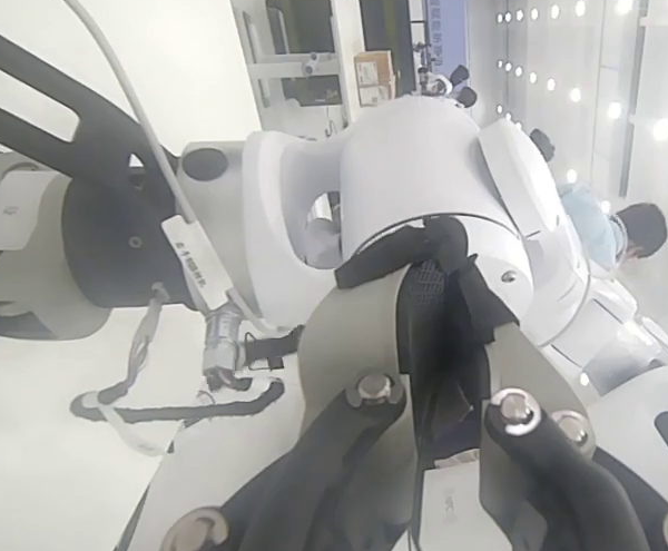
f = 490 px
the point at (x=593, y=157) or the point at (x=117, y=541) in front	point at (x=117, y=541)
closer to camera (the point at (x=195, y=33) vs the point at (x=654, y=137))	point at (x=195, y=33)
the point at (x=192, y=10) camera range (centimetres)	68.0
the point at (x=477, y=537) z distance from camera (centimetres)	42.2
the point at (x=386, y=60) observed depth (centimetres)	255.7
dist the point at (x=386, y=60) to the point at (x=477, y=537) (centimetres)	252.2
